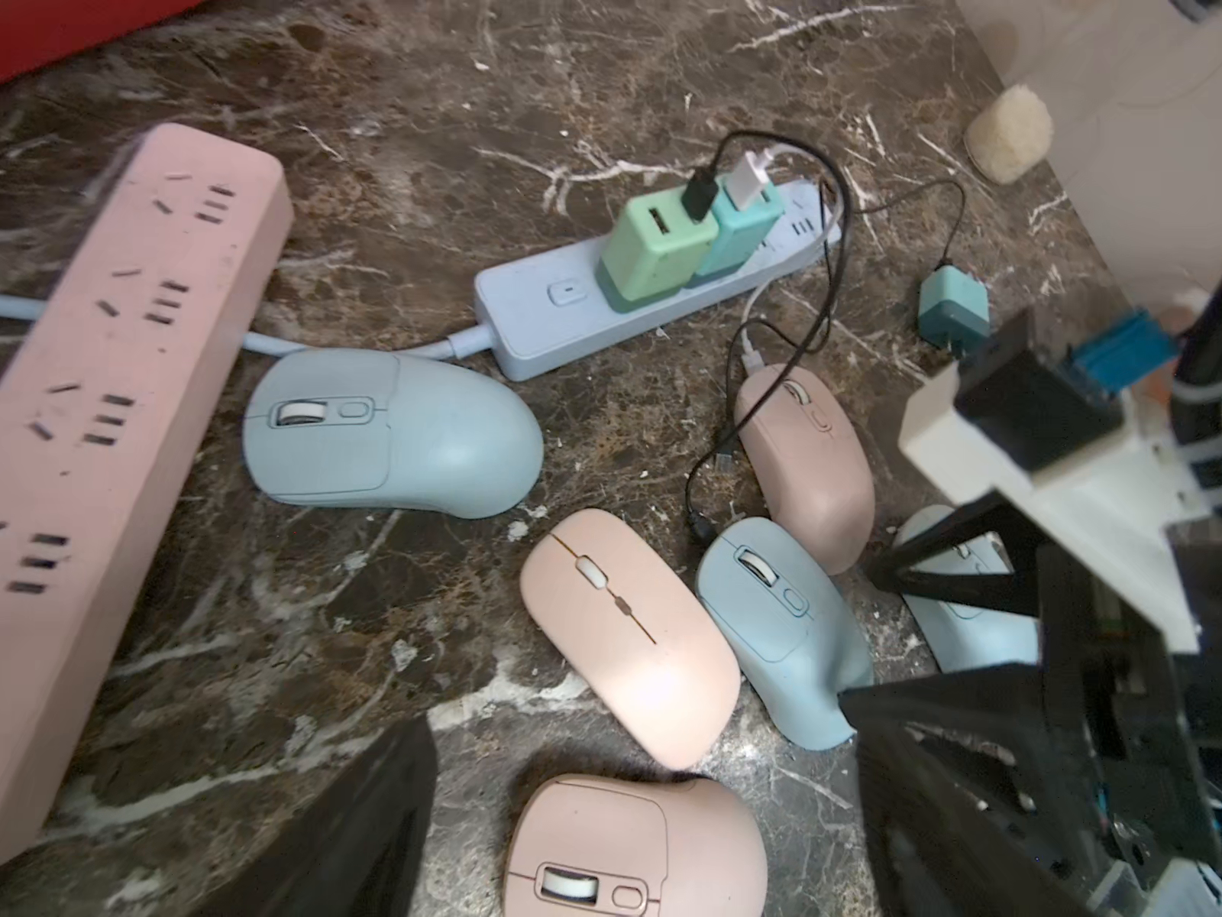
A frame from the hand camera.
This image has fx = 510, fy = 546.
width of the large blue mouse seen at <389, 432>: 2.2 in
further back: the rounded pink mouse seen at <637, 849> or the power strip: the power strip
sensor-to-large blue mouse seen at <389, 432> distance: 7.4 in
